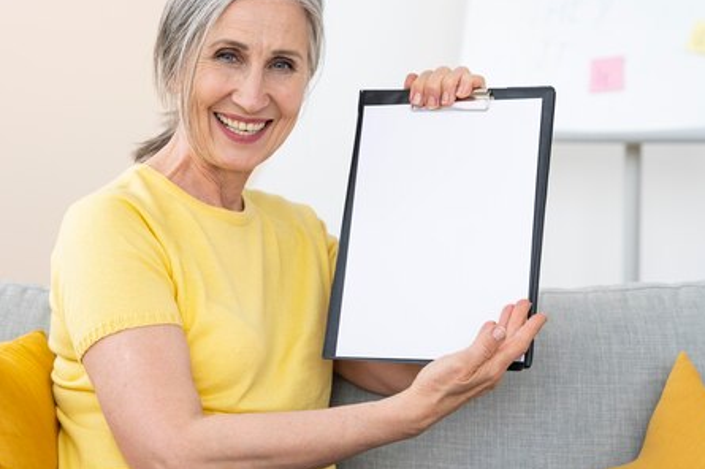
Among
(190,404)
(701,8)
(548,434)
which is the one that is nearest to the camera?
(190,404)

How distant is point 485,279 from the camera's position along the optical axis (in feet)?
5.62

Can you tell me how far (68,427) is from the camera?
1.67 meters

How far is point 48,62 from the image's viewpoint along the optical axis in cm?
362

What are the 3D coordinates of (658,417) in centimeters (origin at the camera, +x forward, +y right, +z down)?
(185, 44, 26)

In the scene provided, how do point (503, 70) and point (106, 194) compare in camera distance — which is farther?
point (503, 70)

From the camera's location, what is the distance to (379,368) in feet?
6.18

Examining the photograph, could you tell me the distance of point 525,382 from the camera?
1934 mm

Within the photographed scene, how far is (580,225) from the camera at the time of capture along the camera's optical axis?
345 cm

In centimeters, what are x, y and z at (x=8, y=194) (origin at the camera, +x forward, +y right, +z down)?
(363, -98, -11)

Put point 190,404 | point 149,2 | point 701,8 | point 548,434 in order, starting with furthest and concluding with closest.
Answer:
point 149,2 → point 701,8 → point 548,434 → point 190,404

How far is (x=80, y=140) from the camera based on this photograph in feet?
11.9

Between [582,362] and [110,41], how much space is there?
210 cm

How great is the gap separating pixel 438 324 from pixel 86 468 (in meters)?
0.49

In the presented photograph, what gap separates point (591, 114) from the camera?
310 centimetres

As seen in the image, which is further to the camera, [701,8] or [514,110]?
[701,8]

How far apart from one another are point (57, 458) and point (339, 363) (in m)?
0.47

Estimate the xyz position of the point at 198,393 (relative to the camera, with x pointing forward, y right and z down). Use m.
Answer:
(1.63, -0.20, 0.20)

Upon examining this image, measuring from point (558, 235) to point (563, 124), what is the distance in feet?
1.47

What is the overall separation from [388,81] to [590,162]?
0.59 meters

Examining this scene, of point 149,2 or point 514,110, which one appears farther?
point 149,2

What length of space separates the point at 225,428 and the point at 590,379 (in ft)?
2.14

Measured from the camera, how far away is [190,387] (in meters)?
1.55
